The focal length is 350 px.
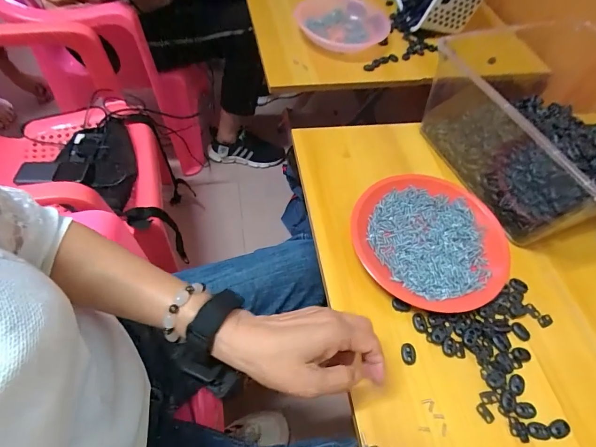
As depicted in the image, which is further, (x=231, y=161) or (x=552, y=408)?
(x=231, y=161)

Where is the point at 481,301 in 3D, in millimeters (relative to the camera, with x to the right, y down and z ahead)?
(210, 89, 398)

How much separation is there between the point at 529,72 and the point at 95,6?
895mm

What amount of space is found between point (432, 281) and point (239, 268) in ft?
0.83

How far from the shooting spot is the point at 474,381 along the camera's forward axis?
371 millimetres

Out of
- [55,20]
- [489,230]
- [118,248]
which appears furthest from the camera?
[55,20]

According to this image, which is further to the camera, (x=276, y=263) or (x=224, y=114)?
(x=224, y=114)

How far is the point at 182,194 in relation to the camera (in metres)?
1.01

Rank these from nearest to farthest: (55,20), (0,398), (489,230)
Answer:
(0,398) < (489,230) < (55,20)

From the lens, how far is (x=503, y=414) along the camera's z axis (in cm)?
35.6

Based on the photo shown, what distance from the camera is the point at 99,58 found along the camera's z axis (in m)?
0.71

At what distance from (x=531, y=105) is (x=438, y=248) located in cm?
36.7

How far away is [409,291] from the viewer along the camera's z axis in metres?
0.41

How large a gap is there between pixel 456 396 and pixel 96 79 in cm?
86.7

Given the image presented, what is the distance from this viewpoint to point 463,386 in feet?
1.21

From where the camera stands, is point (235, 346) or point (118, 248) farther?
point (118, 248)

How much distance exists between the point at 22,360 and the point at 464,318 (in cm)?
40.6

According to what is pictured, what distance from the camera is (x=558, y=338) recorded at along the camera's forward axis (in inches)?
15.91

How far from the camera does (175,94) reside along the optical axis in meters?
0.94

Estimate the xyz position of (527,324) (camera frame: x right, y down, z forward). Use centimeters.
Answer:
(27.0, 11.9, 41.1)

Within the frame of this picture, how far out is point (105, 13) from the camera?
70.3cm

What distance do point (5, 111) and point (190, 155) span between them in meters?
0.67

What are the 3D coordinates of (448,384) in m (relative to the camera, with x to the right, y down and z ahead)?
(0.159, 0.170, 0.369)
